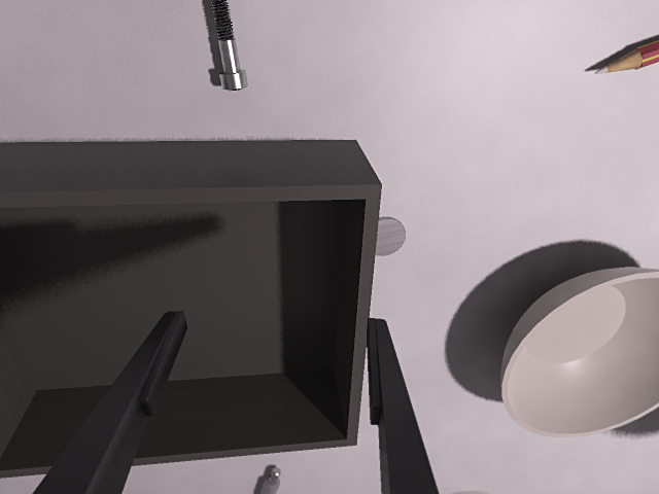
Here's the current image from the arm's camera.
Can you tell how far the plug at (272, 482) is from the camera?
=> 27.8 cm
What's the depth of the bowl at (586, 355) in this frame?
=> 26.1 cm
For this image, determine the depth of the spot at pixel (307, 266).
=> 20.7 cm
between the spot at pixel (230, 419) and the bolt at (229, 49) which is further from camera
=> the spot at pixel (230, 419)
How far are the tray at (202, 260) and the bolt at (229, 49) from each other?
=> 8.8 cm
